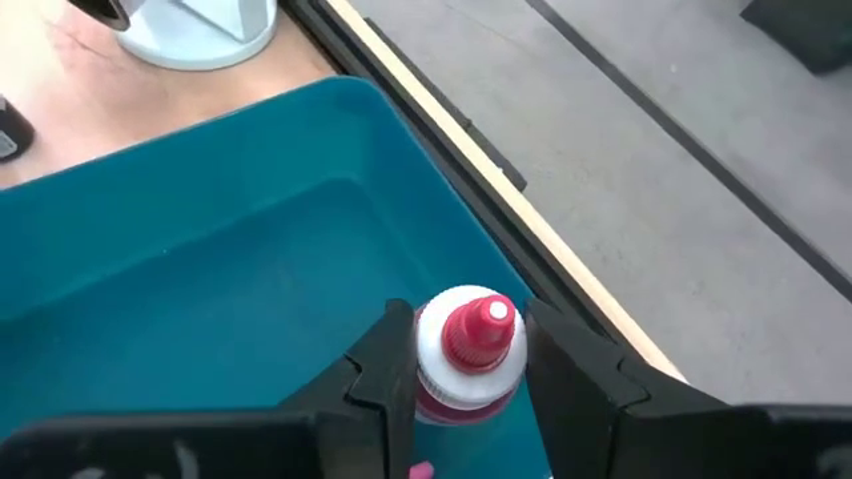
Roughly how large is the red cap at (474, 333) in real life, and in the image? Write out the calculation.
True size ≈ 1.6 cm
Edge pixels: (442, 333), (513, 333)
Apparent size = 513 - 442 = 71 px
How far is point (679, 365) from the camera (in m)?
1.170
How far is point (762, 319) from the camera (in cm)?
128.2
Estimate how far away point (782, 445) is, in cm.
3.6
